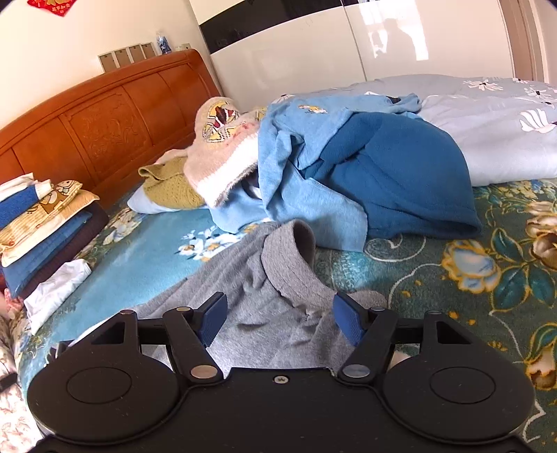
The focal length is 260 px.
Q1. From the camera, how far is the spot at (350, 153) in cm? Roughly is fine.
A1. The spot at (350, 153) has a depth from the camera of 37 cm.

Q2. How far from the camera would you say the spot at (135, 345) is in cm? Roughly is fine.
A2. Seen from the camera, the spot at (135, 345) lies at a depth of 6 cm.

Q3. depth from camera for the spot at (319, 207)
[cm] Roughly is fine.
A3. The spot at (319, 207) lies at roughly 35 cm from the camera.

